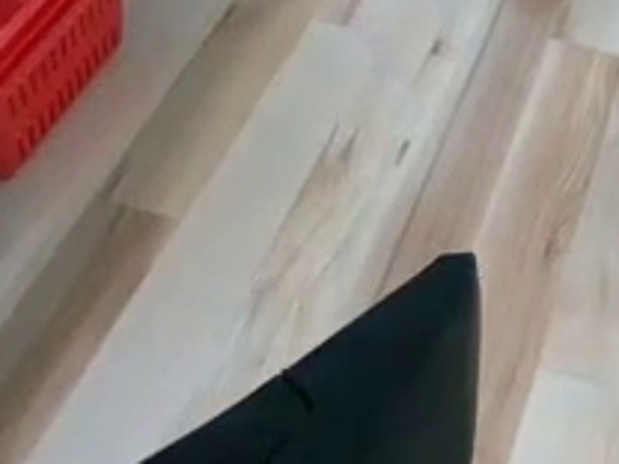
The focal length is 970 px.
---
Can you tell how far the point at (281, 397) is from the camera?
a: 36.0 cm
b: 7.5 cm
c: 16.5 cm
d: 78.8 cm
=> b
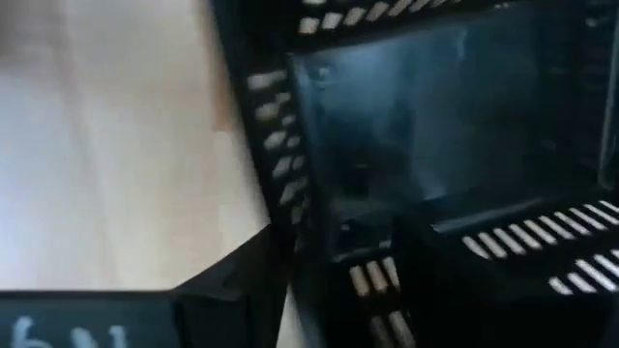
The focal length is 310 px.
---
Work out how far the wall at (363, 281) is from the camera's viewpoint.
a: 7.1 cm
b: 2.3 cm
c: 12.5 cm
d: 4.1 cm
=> c
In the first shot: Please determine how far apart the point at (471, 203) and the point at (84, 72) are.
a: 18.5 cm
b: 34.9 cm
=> a
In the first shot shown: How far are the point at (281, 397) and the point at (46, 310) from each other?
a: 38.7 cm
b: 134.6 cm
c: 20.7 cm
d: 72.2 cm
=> a
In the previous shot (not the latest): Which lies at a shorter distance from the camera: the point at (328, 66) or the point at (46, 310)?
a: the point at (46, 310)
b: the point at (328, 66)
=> a
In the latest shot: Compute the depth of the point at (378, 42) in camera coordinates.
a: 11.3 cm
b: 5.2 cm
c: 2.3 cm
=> a
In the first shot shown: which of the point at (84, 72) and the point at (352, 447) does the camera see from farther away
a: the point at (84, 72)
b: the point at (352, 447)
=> a
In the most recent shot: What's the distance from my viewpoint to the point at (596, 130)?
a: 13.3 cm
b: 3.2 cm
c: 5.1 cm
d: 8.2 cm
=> a
